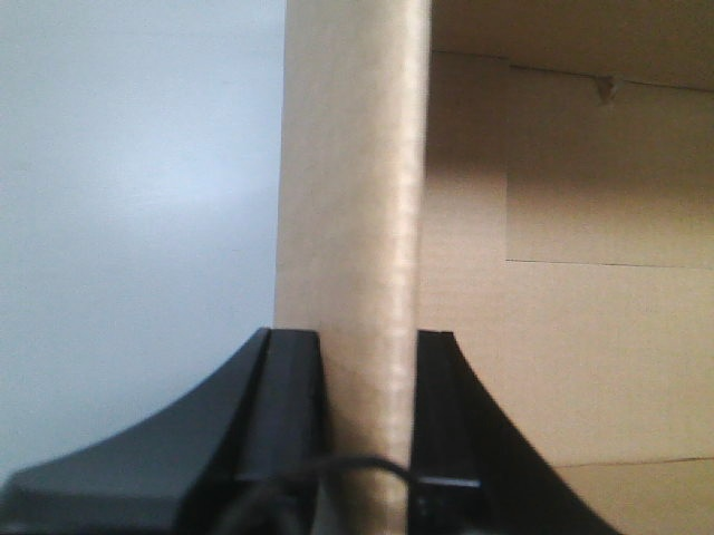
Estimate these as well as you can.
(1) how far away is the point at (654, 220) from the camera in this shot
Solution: 14.6 inches.
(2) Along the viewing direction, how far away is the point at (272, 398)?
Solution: 3.5 inches.
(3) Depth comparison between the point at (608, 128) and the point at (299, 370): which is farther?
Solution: The point at (608, 128).
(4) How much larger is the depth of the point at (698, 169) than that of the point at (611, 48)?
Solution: 2.6 inches.
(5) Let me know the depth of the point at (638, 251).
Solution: 14.4 inches.
